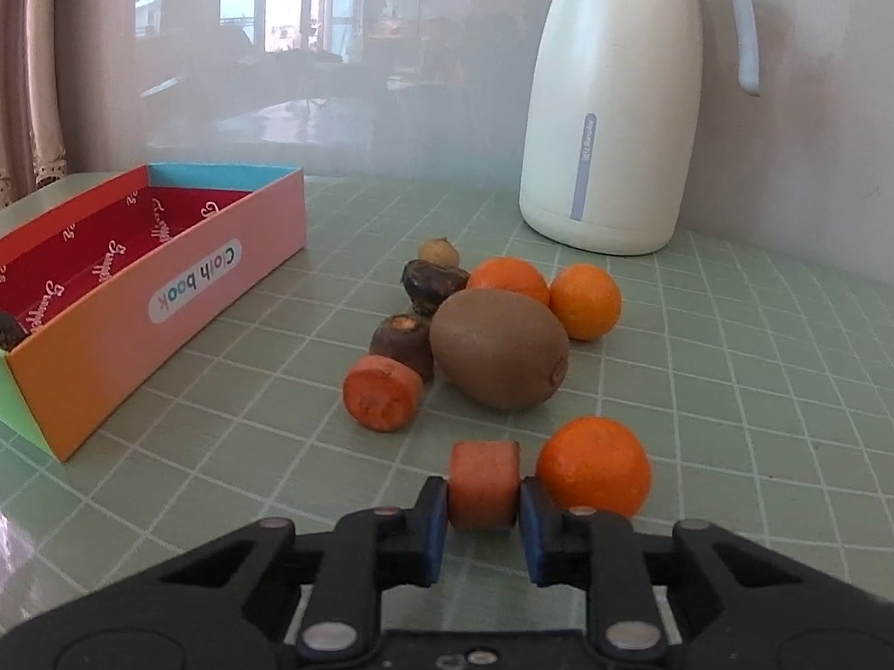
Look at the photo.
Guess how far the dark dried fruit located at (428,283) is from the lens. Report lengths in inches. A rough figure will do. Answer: I'd say 10in.
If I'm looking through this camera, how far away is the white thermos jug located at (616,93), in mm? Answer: Estimated at 297mm.
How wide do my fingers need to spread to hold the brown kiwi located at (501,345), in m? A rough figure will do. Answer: Best guess: 0.06m.
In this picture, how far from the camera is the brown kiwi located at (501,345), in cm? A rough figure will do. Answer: That's 19cm.
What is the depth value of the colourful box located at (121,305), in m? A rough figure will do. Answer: Estimated at 0.18m.
